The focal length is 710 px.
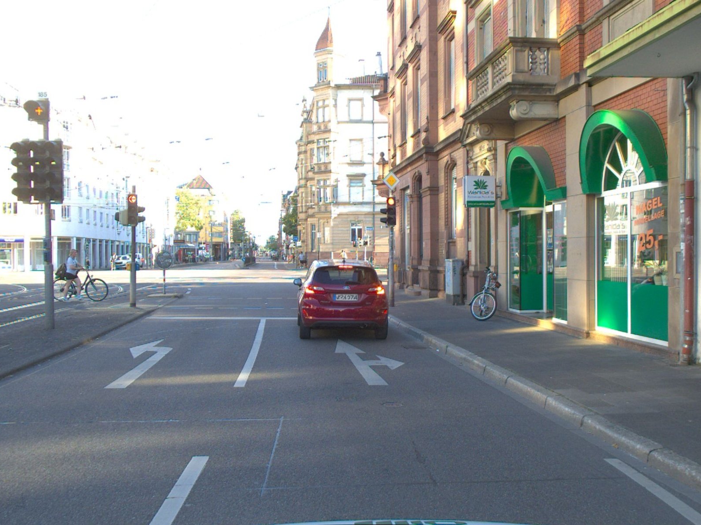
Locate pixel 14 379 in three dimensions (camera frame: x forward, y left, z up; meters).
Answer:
(8.62, 4.03, -1.34)

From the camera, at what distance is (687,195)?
30.7 feet

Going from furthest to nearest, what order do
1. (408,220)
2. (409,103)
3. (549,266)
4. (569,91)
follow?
(408,220)
(409,103)
(549,266)
(569,91)

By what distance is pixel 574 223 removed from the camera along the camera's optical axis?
12.7 metres

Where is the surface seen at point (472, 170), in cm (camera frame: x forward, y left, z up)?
(1930, -334, 242)

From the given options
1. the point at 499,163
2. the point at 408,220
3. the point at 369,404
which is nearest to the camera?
the point at 369,404

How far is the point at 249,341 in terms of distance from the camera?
13.0 m

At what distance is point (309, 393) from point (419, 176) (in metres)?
18.7

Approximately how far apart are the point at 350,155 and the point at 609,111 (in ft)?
202

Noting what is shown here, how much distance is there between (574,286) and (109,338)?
8510mm

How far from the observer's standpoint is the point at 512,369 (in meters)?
9.07

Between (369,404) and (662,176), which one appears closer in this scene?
(369,404)

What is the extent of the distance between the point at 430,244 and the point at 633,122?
13.6 meters

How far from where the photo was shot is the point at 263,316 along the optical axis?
59.1 ft

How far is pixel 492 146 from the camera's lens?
17.5 metres

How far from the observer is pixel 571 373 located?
8.70 meters

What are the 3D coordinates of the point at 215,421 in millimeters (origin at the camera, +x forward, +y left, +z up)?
(6696, 1268, -1426)

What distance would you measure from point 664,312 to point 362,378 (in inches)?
183

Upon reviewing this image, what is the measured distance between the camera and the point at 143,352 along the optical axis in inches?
444

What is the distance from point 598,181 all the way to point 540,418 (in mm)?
6187

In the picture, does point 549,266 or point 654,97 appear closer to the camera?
point 654,97

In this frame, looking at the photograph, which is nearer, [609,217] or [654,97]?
[654,97]

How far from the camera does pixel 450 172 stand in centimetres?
2262
